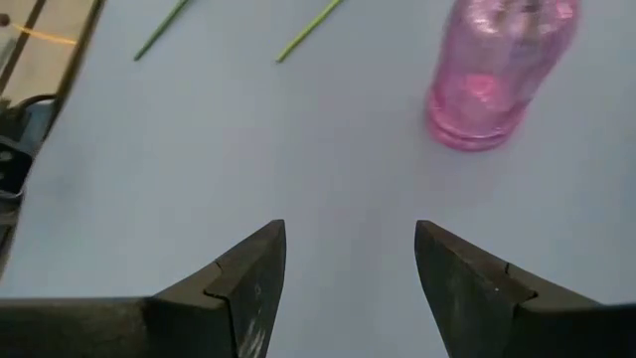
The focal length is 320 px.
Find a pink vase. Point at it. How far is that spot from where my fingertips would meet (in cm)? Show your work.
Where the fingertips would meet: pixel (353, 234), depth ≈ 10.9 cm
Pink vase: pixel (497, 69), depth ≈ 15.8 cm
Ahead = object depth − fingertip depth = 15.8 − 10.9 = 4.9 cm
Right of the fingertips ≈ 7.7 cm
Down from the fingertips ≈ -7.4 cm
Total distance = √(ahead² + right² + down²) = √(4.9² + 7.7² + (-7.4)²) = 11.7 cm
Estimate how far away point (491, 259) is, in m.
0.076
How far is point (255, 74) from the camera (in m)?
0.291
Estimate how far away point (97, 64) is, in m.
0.331
